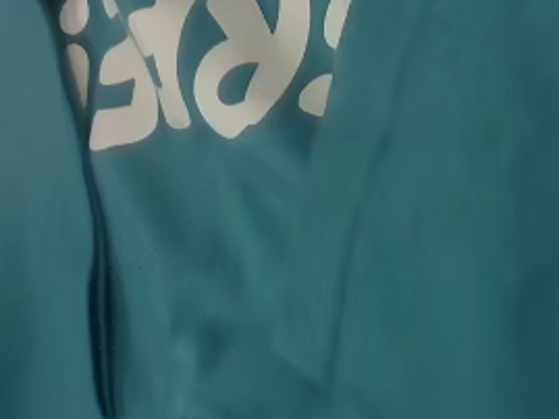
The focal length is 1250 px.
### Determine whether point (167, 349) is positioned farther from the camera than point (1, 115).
No.

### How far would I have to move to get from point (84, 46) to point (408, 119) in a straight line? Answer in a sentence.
The distance is about 7.1 inches.

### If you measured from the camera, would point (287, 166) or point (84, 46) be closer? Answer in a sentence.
It's point (287, 166).

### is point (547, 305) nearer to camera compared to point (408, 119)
Yes.

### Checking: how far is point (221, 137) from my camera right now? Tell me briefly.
Looks like 13.6 inches.

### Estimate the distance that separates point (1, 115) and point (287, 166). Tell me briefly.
Looks like 6.6 inches.

